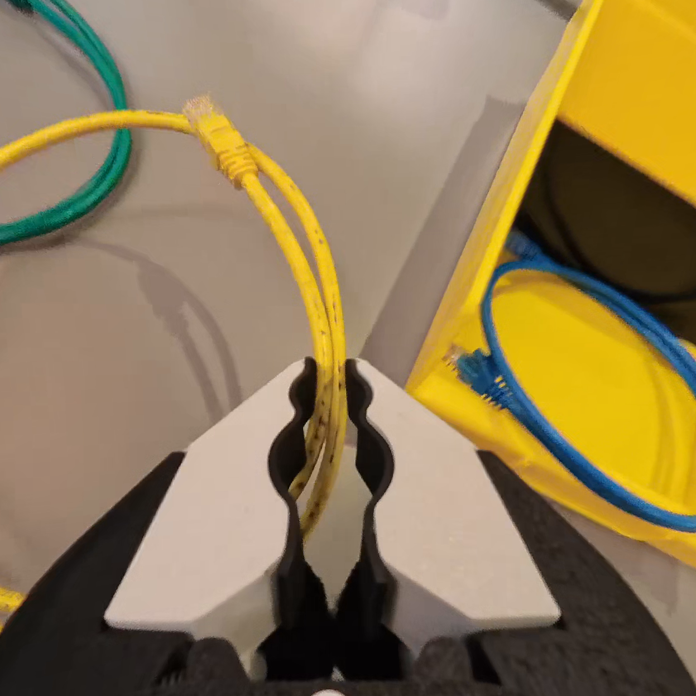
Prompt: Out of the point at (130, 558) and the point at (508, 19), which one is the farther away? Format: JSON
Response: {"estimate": "point at (508, 19)"}

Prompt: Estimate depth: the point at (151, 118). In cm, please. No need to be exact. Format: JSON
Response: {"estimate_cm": 18}

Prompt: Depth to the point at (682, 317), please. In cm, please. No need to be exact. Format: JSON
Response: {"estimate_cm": 30}

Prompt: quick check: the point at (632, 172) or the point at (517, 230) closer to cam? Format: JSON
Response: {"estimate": "point at (632, 172)"}

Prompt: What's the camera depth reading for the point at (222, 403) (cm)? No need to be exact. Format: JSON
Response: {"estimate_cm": 22}

